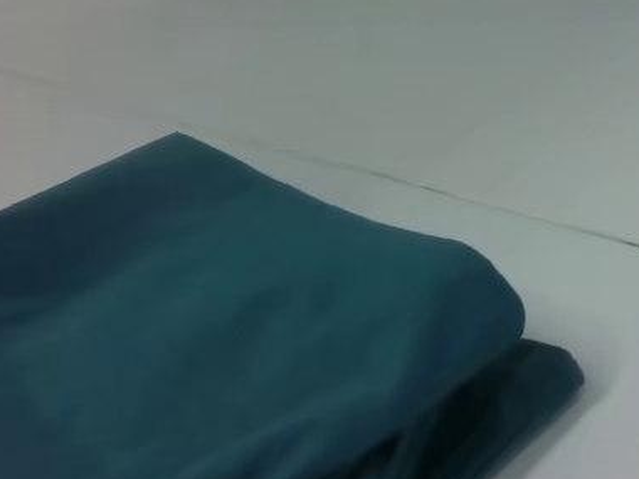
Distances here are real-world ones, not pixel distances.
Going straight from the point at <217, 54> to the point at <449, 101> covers 186 mm.
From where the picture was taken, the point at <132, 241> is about 492 mm away.
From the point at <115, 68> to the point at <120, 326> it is 308 mm.
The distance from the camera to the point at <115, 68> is 699 mm.
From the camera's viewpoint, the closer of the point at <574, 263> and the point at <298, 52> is the point at <574, 263>.
